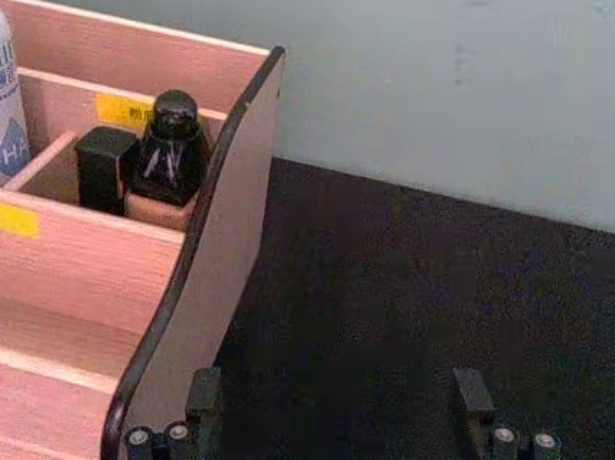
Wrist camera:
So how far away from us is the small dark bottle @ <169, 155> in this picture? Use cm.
21.7 cm
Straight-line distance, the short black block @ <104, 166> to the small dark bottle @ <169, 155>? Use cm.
2.6 cm
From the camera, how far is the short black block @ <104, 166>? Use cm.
21.9 cm
